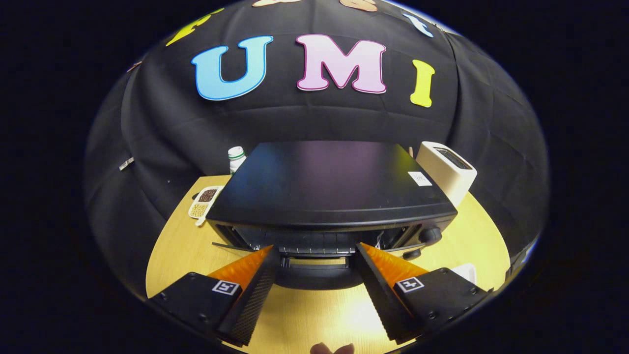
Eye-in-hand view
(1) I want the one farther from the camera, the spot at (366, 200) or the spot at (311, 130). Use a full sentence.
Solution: In this photo, of the spot at (366, 200) and the spot at (311, 130), the more distant one is the spot at (311, 130).
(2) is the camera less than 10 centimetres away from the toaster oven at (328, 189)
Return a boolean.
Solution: False
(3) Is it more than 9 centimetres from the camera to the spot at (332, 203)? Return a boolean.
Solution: True
